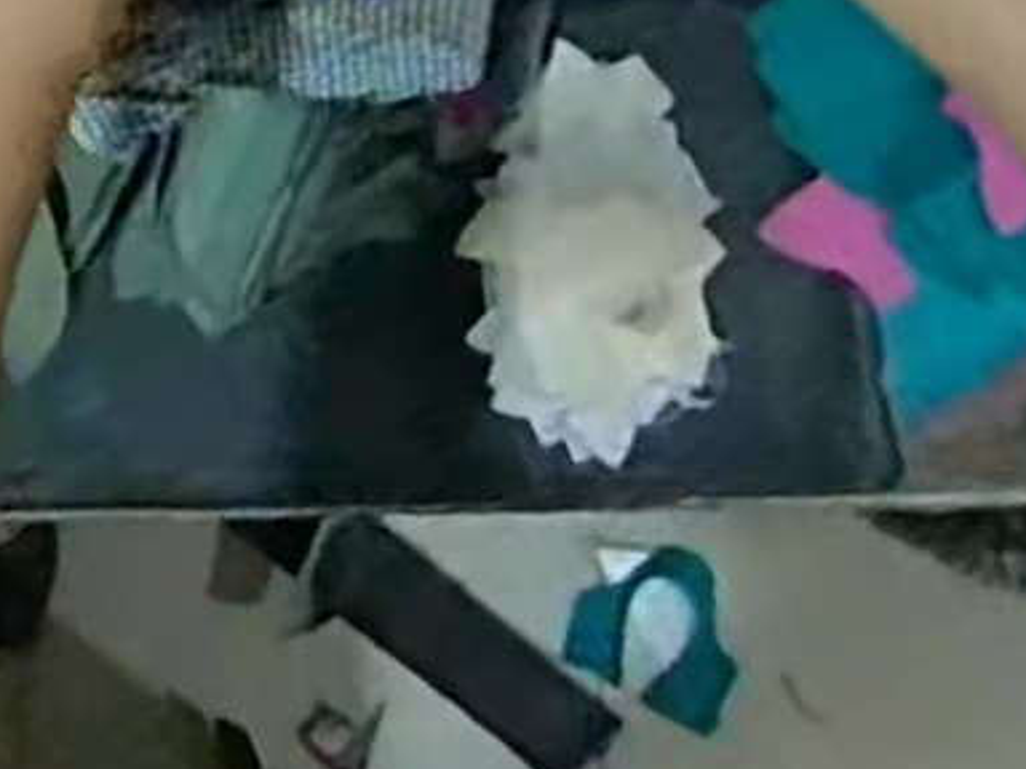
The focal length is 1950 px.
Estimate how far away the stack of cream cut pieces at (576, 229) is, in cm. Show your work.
Edge pixels: (576, 46), (576, 462)
True span ≈ 17.0 cm
Apparent span = 462 - 46 = 416 px
Depth = focal length · true span / apparent span = 1950 · 17.0 / 416 = 79.7 cm
